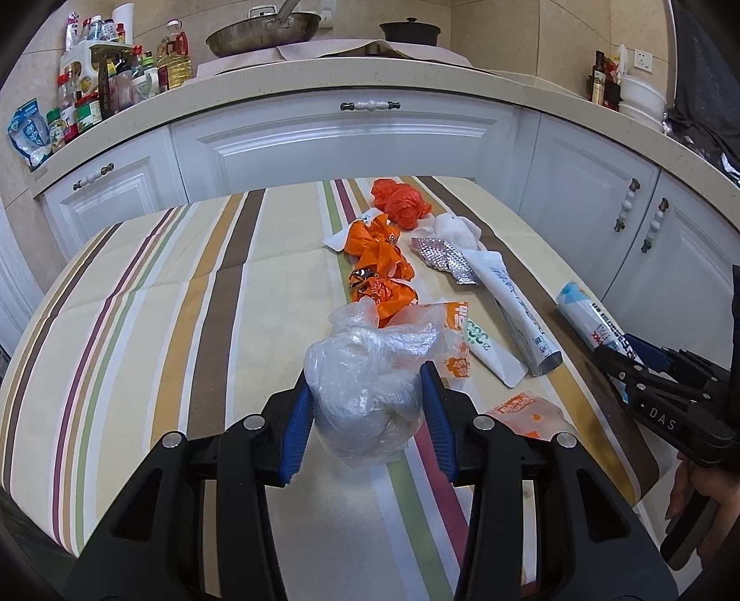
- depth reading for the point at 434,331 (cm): 12.8
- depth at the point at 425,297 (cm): 23.6
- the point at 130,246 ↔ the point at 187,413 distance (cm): 33.0
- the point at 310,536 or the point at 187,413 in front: point at 310,536
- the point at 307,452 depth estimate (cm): 14.4
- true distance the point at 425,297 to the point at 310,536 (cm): 19.5
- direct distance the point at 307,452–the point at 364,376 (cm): 8.0
